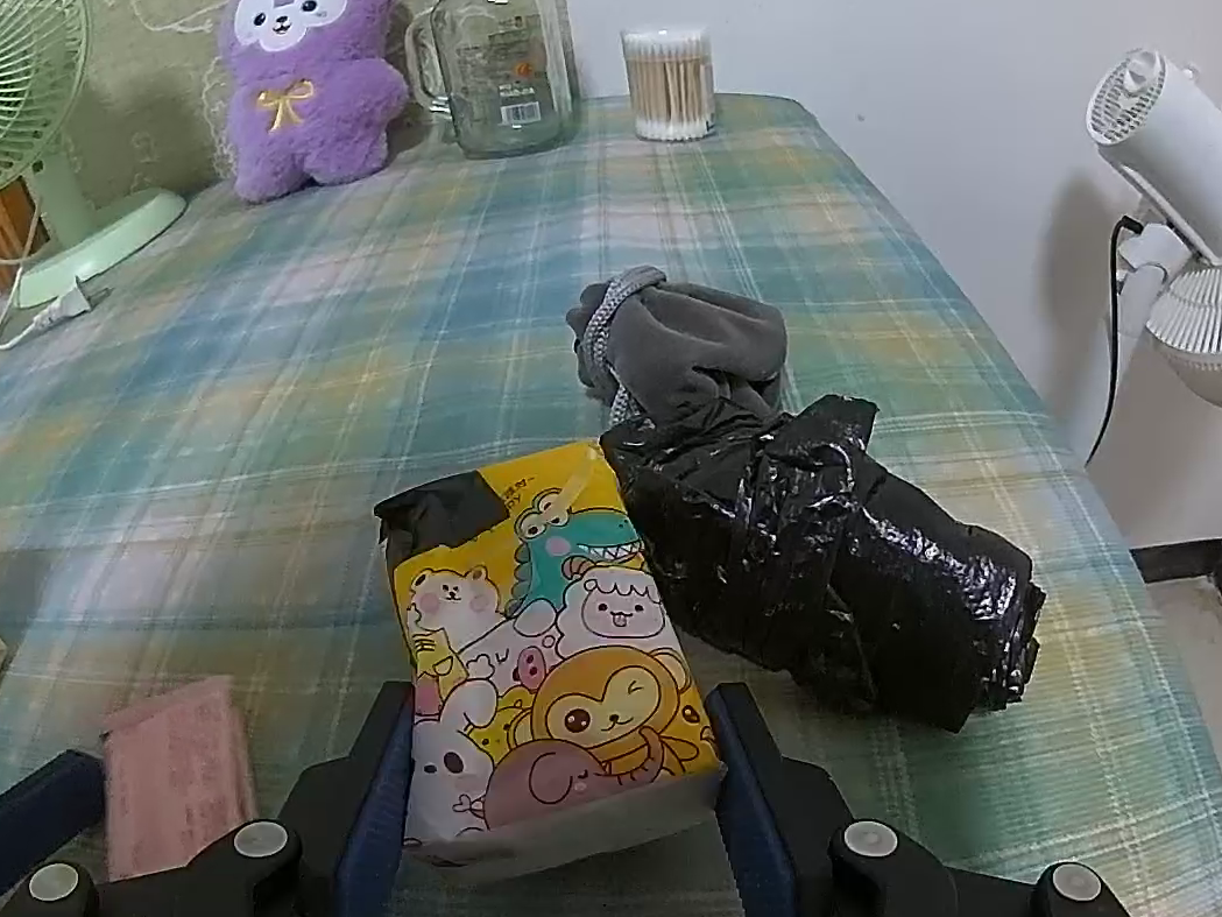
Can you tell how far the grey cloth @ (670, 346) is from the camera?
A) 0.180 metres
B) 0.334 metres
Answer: A
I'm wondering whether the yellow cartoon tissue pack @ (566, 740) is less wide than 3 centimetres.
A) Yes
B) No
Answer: B
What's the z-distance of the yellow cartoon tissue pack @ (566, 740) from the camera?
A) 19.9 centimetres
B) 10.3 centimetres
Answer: B
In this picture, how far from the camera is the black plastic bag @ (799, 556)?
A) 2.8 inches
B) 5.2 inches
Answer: B
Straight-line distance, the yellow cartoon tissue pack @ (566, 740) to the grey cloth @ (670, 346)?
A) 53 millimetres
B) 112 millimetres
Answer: B
